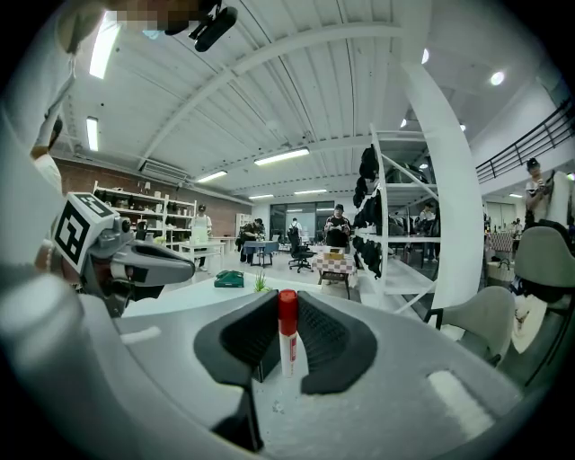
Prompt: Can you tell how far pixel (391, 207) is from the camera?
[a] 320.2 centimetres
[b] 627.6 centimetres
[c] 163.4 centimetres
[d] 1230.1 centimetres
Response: c

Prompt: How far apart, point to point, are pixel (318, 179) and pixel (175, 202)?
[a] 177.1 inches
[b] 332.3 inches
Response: a

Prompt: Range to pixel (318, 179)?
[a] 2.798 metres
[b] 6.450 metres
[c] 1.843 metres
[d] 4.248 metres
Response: d

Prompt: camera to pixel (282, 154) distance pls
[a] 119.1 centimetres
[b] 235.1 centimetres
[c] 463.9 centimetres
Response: b

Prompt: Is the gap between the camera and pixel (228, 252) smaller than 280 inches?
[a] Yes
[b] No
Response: a

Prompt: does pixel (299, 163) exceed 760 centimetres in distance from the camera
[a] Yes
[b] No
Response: b

